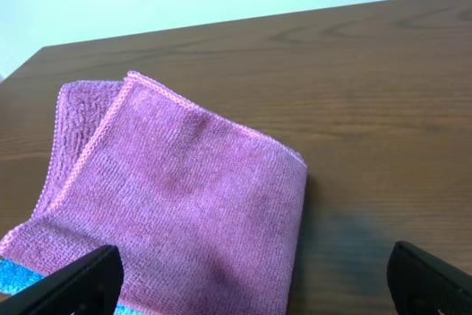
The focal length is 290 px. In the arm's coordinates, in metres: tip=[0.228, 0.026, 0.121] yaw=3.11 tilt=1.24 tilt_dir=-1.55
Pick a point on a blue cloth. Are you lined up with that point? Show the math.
Blue cloth: at (11, 278)
Spot straight below the gripper: below the image
Offset right in the image ≈ -0.149 m
Offset up in the image ≈ 0.023 m
Image right, in the arm's axes = (cos(yaw), sin(yaw)) = (cos(3.11), sin(3.11)) = (-1.000, 0.032)
Image up, in the arm's axes = (-sin(yaw), cos(yaw)) = (-0.032, -1.000)
Move = offset right × image right + offset up × image up = -0.149 × (-1.000, 0.032) + 0.023 × (-0.032, -1.000) = (0.148, -0.028) m
Target = tip + move = (0.228, 0.026) + (0.148, -0.028) = (0.376, -0.002) m
Distance to move = √(0.148² + (-0.028)²) = 0.151 m
Lined up (within 0.02 m)? 0.151 ≥ 0.02, so no
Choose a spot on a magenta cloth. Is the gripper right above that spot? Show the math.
Magenta cloth: at (174, 185)
Spot straight below the gripper: below the image
Offset right in the image ≈ -0.050 m
Offset up in the image ≈ 0.065 m
Image right, in the arm's axes = (cos(yaw), sin(yaw)) = (cos(3.11), sin(3.11)) = (-1.000, 0.032)
Image up, in the arm's axes = (-sin(yaw), cos(yaw)) = (-0.032, -1.000)
Move = offset right × image right + offset up × image up = -0.050 × (-1.000, 0.032) + 0.065 × (-0.032, -1.000) = (0.048, -0.067) m
Target = tip + move = (0.228, 0.026) + (0.048, -0.067) = (0.276, -0.041) m
Distance to move = √(0.048² + (-0.067)²) = 0.082 m
Lined up (within 0.02 m)? 0.082 ≥ 0.02, so no
